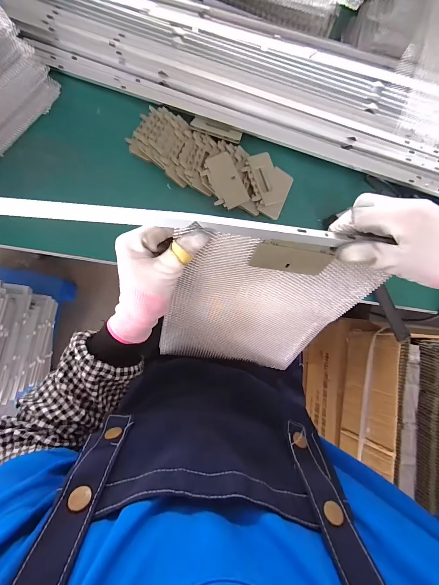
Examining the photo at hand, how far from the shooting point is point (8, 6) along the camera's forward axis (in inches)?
16.89

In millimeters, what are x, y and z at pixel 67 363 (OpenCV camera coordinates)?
(-176, 82, 320)

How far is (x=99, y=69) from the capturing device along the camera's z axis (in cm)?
46.5

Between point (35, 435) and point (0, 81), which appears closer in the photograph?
point (35, 435)

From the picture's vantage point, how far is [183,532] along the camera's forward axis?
0.605 ft

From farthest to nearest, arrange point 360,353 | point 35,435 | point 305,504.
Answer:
point 360,353, point 35,435, point 305,504

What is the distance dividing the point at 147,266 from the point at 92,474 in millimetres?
179

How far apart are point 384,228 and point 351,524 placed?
0.24 m

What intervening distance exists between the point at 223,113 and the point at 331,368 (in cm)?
68.2

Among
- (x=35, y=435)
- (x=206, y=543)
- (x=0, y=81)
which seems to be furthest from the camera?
(x=0, y=81)

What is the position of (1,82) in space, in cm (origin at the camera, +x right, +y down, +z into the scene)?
(-30.8, -29.7, 39.1)

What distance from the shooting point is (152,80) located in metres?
0.47

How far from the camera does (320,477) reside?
0.815 feet

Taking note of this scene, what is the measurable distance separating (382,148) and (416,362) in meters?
0.53

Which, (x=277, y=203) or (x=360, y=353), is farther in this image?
(x=360, y=353)

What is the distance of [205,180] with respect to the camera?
45.3 centimetres

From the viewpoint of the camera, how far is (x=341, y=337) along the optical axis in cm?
76.0

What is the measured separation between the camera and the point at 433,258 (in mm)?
232

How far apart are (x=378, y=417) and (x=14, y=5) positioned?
986 mm

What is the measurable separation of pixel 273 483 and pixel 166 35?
2.061ft

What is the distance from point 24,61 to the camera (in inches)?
15.67

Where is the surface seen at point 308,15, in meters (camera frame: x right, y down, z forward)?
(0.149, -0.463, 0.463)

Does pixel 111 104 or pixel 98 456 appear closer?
pixel 98 456
